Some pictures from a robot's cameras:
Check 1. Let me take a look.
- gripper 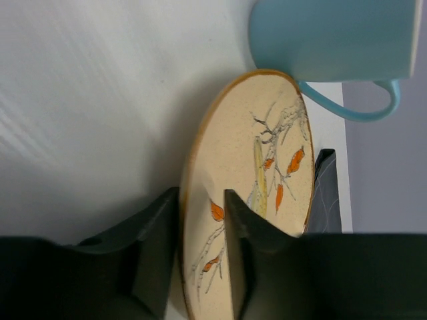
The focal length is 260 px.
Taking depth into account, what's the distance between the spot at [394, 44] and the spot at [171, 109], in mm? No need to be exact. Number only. 130
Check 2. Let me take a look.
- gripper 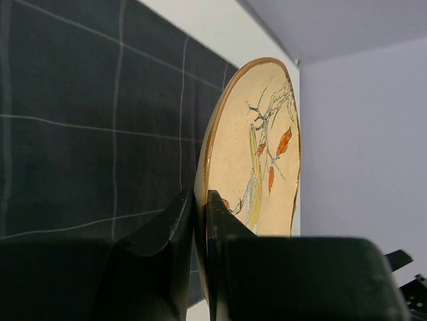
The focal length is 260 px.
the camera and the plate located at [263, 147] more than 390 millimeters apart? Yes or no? No.
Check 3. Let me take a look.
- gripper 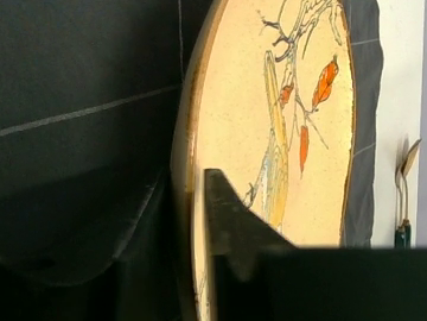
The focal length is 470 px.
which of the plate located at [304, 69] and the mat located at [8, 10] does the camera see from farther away plate
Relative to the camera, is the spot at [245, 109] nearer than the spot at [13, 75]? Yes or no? No.
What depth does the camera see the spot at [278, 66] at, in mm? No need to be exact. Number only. 215
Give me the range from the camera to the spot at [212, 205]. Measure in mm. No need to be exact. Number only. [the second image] 114
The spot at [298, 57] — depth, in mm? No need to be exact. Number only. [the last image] 231
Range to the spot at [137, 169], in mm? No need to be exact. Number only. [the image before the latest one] 283
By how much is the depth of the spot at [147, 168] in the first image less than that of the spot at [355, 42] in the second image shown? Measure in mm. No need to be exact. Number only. 547
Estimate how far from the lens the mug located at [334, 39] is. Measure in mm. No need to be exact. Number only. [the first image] 159
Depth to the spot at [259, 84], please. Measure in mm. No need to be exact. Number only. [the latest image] 202
